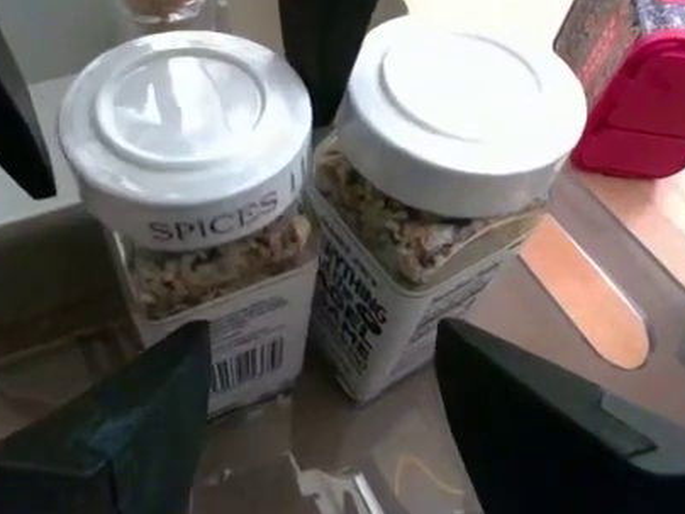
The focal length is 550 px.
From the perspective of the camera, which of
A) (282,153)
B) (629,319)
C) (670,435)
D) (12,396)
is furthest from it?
(629,319)

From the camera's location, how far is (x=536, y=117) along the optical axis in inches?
4.00

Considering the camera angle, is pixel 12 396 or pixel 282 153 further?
pixel 12 396

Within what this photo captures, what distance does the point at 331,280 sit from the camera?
143 mm

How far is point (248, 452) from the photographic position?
17.0cm

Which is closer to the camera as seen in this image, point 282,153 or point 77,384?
point 282,153

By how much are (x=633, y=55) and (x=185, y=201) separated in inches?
7.55

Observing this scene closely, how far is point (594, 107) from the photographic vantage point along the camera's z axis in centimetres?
23.2

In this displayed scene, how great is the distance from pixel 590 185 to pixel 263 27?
168 millimetres

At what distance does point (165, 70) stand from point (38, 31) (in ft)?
0.585

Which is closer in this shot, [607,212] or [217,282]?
[217,282]

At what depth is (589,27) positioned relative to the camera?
0.257m

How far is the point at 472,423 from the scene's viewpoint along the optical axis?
0.310 feet

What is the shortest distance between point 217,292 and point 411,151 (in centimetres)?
4.5

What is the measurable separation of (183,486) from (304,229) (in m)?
0.052

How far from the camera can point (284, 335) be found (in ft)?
0.457

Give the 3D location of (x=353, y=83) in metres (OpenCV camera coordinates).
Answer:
(0.002, -0.032, 0.101)

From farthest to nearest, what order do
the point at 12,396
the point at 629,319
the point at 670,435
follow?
the point at 629,319
the point at 12,396
the point at 670,435

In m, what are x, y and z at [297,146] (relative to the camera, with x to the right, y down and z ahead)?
(-0.008, -0.018, 0.090)

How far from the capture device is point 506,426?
84mm

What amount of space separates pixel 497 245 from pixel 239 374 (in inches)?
2.86

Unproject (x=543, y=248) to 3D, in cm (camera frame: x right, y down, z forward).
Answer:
(7.9, -0.4, 23.1)

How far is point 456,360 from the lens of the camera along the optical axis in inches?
3.93
